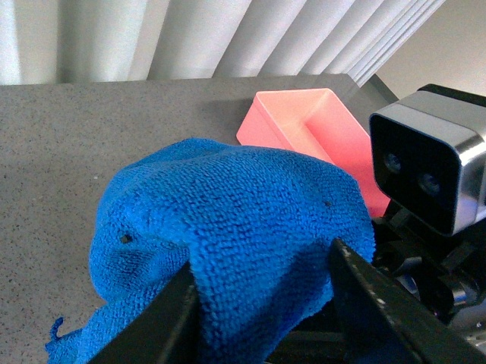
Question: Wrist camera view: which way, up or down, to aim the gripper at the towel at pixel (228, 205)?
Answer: up

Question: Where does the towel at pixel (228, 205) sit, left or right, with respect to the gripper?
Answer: left

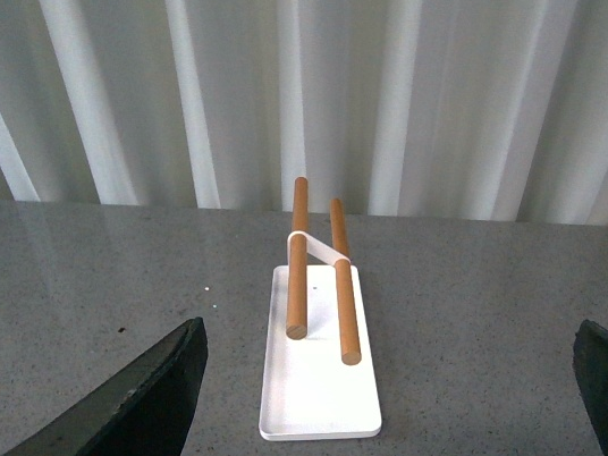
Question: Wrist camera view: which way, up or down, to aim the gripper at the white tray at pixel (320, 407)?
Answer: down

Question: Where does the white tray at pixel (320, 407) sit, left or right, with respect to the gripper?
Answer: left

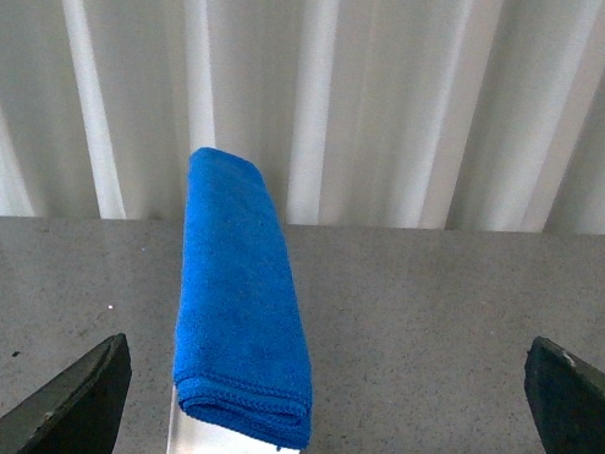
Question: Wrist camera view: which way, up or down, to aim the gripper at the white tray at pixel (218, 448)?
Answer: down

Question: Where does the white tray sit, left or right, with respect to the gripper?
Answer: left

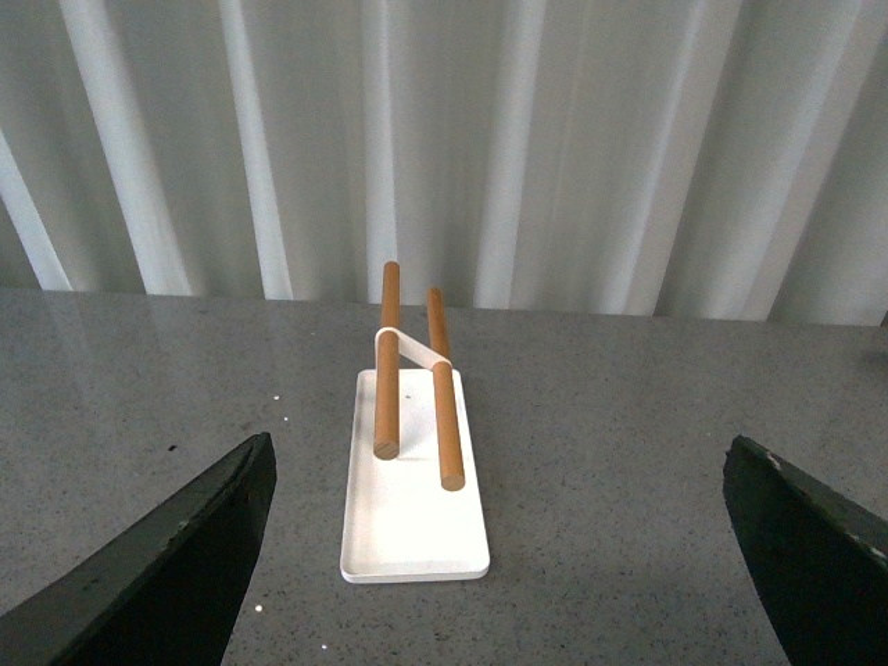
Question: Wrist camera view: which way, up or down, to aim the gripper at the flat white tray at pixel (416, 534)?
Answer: down

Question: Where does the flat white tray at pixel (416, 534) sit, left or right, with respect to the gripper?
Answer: left

